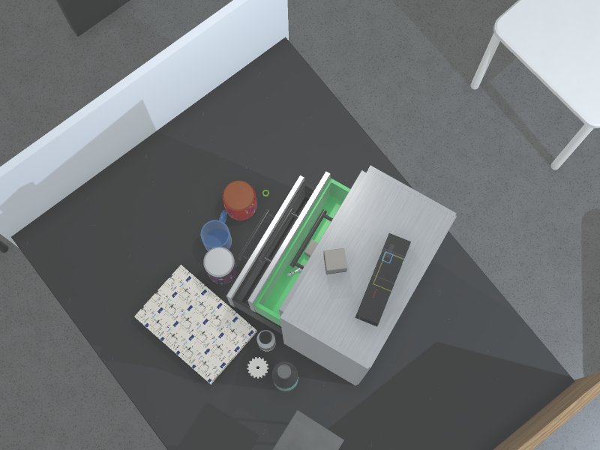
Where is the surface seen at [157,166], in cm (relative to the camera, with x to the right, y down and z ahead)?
(-36.3, -15.0, 255.1)

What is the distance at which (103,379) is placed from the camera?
3.141 meters

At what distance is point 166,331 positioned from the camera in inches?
95.61

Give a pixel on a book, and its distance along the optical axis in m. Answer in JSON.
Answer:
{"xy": [196, 324], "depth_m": 2.432}

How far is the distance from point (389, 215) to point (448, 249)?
49.5cm

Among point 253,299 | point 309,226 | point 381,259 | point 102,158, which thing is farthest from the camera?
point 102,158

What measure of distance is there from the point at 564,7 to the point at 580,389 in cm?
123.6

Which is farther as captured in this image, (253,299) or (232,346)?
(232,346)

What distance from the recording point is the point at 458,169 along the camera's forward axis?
10.817 feet

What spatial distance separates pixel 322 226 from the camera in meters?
2.347

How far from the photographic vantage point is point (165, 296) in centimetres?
244.8

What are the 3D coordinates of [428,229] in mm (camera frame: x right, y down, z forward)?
(263, 8, 2042)

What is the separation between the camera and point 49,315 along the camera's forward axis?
3188 mm

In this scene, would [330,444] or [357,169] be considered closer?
[330,444]

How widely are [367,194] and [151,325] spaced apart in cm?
69.8

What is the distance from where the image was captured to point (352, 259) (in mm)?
2027

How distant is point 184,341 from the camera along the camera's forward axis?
2422 millimetres

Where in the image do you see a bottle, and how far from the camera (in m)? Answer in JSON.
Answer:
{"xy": [285, 376], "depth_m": 2.199}

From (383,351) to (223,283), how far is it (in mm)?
428
